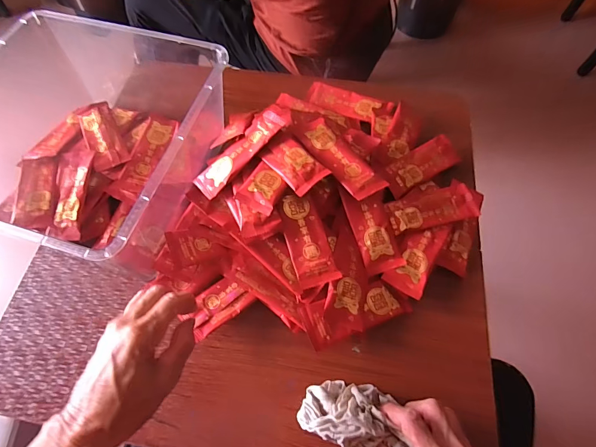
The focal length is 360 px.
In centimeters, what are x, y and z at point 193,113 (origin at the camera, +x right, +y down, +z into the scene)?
(-11.5, -12.1, 38.6)

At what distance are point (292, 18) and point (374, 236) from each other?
52.5 cm

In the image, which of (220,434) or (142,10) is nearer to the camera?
(220,434)

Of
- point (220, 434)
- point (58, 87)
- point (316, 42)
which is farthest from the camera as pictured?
point (316, 42)

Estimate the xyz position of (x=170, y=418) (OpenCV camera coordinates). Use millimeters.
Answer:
(-137, 208, 373)

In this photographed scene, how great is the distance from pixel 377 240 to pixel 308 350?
152 mm

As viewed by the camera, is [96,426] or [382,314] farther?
[382,314]

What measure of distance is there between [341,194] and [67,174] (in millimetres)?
371

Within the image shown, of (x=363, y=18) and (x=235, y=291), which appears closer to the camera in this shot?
(x=235, y=291)

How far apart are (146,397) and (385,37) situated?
35.55 inches

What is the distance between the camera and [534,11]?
1.714 metres

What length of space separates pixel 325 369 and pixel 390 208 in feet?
0.688

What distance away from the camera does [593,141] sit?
65.95 inches

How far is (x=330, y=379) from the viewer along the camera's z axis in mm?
393

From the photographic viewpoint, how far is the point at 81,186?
0.460 metres

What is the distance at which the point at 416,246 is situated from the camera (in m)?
0.445

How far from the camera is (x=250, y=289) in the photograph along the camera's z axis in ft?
1.351

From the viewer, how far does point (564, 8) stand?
1.635 m

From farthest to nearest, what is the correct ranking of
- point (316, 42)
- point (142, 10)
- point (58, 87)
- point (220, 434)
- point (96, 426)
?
point (142, 10)
point (316, 42)
point (58, 87)
point (220, 434)
point (96, 426)

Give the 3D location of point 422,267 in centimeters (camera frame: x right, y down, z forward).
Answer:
(14.9, 5.3, 43.7)

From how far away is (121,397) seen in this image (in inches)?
9.77

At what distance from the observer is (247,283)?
0.413 metres

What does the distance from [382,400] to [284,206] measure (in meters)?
0.236
